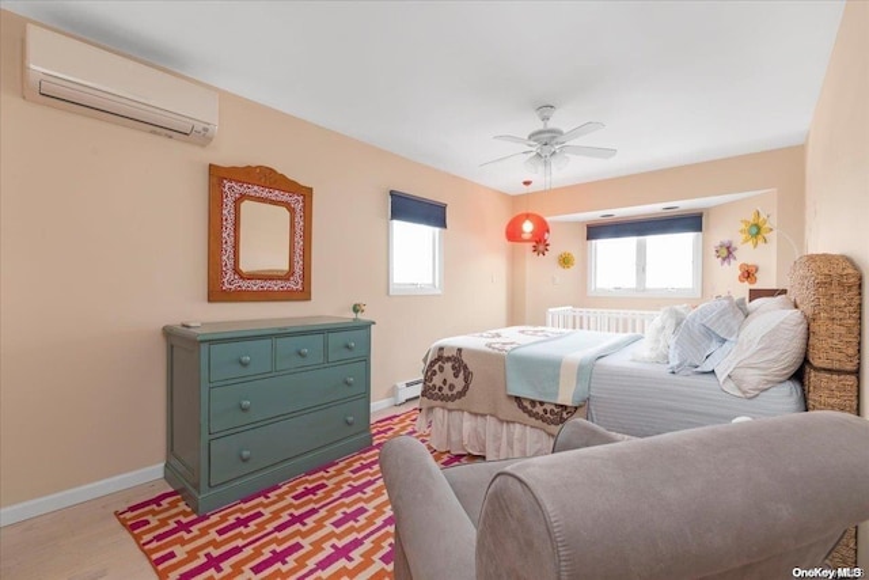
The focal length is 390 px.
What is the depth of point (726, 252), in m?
4.316
